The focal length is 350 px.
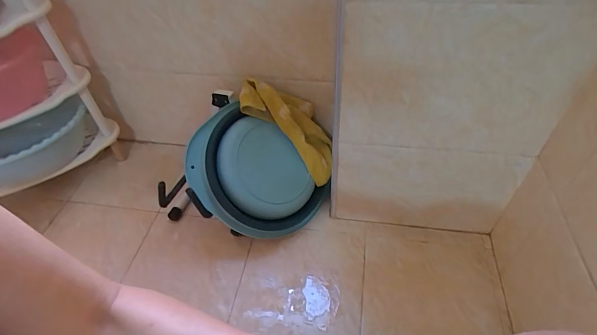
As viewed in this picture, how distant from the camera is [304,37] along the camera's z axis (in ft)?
2.690

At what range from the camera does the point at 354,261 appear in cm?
85.7

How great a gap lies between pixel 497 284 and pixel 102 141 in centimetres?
114.6

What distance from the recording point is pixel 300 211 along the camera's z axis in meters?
0.894

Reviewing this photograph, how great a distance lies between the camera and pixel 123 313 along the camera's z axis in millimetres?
282

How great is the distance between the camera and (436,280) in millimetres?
816

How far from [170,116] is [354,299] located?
760 mm

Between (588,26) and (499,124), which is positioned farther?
(499,124)

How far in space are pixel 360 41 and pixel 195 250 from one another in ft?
2.135

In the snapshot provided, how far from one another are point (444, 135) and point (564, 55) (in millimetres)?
225

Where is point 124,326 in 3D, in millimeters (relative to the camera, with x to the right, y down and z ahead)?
(-140, 129, 280)

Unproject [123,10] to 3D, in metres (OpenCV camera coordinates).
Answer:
(-0.431, -0.387, 0.853)

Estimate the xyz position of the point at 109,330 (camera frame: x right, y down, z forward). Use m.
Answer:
(-0.152, 0.132, 0.278)

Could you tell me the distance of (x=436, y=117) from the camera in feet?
2.188

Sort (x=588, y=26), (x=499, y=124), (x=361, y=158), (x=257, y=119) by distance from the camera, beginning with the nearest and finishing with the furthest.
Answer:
(x=588, y=26)
(x=499, y=124)
(x=361, y=158)
(x=257, y=119)

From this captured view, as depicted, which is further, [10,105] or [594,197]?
[10,105]

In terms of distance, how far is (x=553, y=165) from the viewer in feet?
2.084

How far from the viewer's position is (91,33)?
91.4cm

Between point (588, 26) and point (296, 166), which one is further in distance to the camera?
point (296, 166)

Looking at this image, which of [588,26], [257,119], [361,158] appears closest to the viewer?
[588,26]

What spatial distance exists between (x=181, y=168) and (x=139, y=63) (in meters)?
0.354

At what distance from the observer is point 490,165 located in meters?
0.732

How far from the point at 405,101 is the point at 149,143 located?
0.891m
